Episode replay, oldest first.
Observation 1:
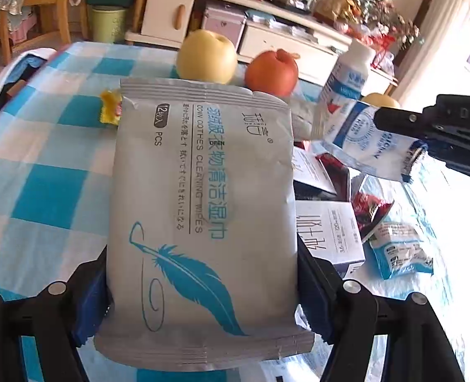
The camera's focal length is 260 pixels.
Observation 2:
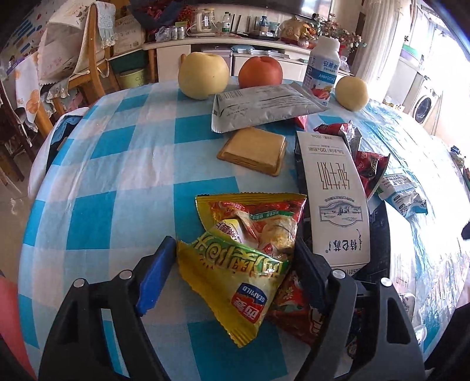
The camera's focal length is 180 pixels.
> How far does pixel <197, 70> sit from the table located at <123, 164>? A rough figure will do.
156 millimeters.
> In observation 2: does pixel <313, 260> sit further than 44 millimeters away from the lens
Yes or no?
Yes.
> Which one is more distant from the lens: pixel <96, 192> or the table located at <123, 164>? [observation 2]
The table located at <123, 164>.
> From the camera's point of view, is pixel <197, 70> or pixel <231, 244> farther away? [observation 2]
Pixel <197, 70>.
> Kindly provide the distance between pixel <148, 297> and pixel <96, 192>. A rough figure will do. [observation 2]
128 millimeters.
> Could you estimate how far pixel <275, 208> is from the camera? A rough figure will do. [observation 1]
106 millimeters.
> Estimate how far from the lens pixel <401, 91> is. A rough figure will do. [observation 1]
1448 millimeters.
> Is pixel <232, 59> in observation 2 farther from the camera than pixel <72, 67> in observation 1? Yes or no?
Yes.
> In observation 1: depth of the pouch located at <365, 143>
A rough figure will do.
183 millimeters.
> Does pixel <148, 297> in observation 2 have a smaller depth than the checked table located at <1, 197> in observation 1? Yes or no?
Yes.
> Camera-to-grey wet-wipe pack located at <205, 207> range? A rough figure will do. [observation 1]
98 millimeters.
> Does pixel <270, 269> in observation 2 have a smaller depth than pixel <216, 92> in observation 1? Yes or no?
Yes.
